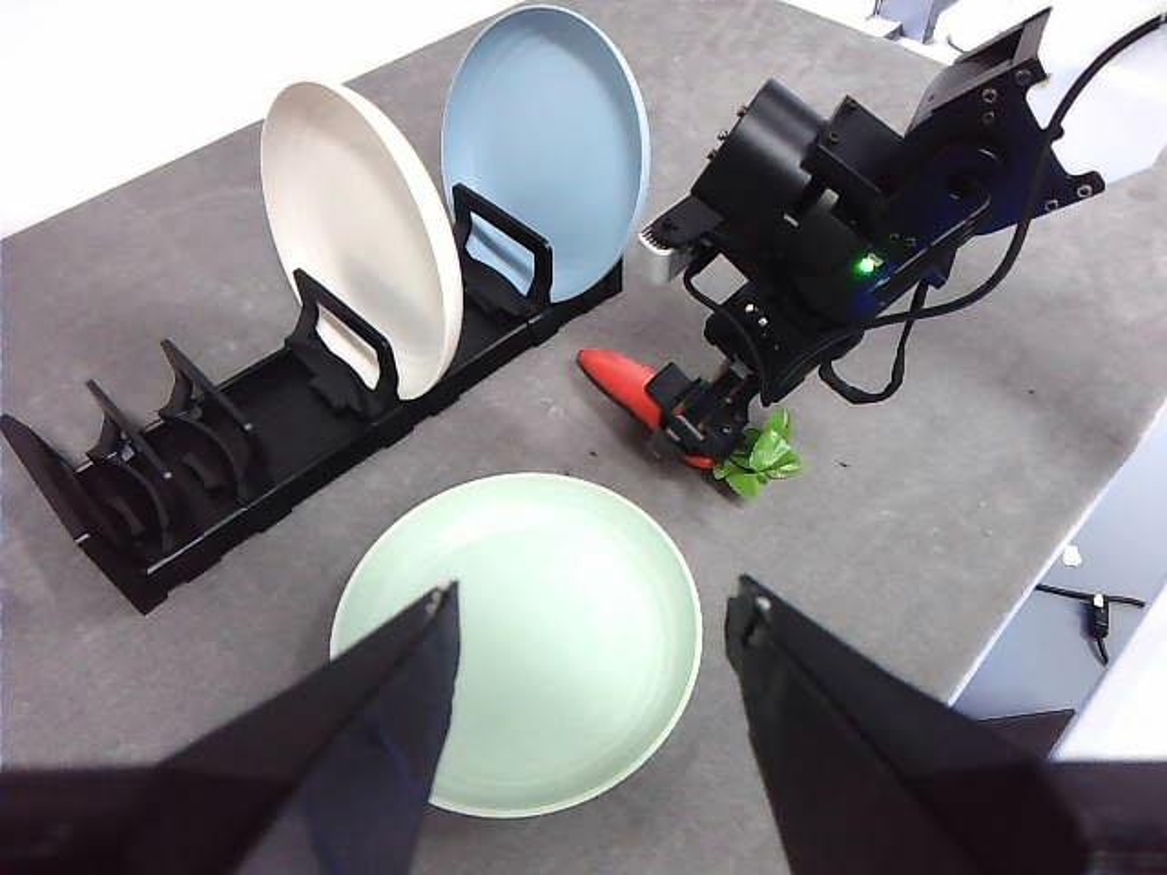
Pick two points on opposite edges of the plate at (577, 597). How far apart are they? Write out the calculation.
Actual span ≈ 19.2 cm
Edges: (435, 498), (622, 776)
Span in pixels = √((622 - 435)² + (776 - 498)²) = 335 px
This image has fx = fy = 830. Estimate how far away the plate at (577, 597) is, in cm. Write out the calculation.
Distance = focal length · actual span / span in pixels = 830 · 19.2 / 335 = 47.6 cm
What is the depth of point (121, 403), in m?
0.590
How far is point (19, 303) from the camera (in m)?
0.659
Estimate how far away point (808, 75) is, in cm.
86.3
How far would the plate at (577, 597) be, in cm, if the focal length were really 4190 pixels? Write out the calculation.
Distance = focal length · actual span / span in pixels = 4190 · 19.2 / 335 = 240.1 cm
